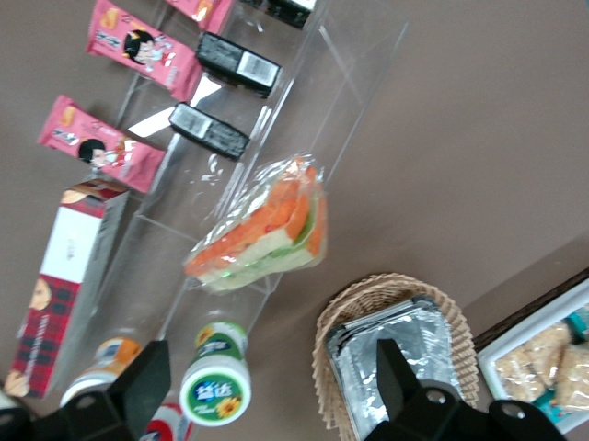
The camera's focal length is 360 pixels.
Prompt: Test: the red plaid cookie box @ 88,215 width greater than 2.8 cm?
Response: Yes.

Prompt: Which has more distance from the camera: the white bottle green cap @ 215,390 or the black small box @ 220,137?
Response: The black small box.

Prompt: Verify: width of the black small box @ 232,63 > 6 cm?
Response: No.

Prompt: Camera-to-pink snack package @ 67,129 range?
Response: 37.4 cm.

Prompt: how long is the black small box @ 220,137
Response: 7.1 cm.

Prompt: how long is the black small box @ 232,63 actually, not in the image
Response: 7.3 cm.

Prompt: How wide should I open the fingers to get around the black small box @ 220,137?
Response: 2.7 cm.

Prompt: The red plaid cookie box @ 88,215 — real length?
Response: 24.8 cm.

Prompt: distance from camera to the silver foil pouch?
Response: 49.5 cm.

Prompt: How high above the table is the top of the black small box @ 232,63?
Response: 14.5 cm.

